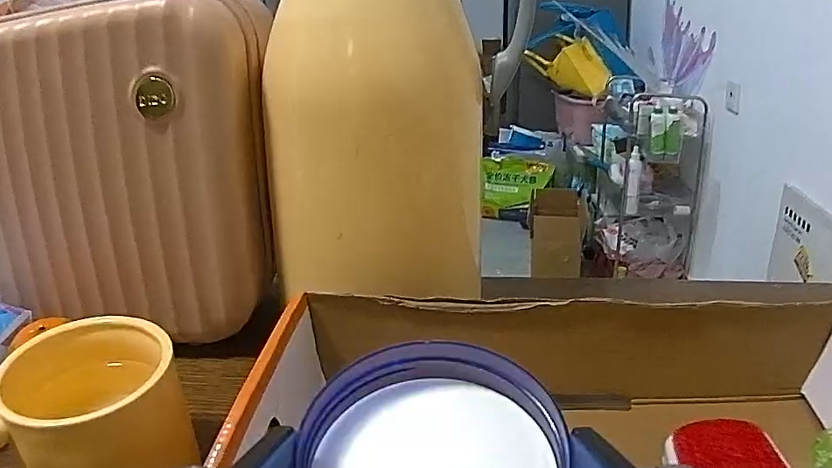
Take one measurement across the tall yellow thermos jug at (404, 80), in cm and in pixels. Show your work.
Actual size ~ 13.3 cm
Endpoints: (263, 70), (483, 87)
Apparent size = sqrt((483 - 263)**2 + (87 - 70)**2) = 221 px
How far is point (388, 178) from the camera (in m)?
0.372
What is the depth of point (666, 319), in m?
0.352
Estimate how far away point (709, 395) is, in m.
0.370
